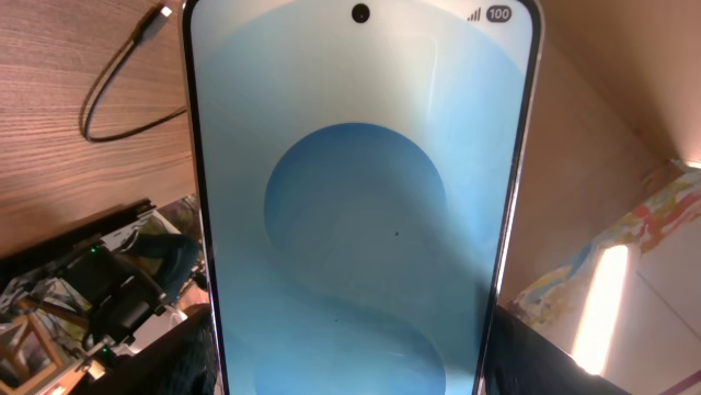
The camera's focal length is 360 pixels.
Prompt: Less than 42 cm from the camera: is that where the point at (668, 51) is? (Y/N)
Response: N.

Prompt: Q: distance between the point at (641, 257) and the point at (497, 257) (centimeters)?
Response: 255.9 cm.

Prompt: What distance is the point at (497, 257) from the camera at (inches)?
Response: 3.4 in.

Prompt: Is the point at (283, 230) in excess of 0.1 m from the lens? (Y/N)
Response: N.

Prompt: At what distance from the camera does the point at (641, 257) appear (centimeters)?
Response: 202.4 cm.

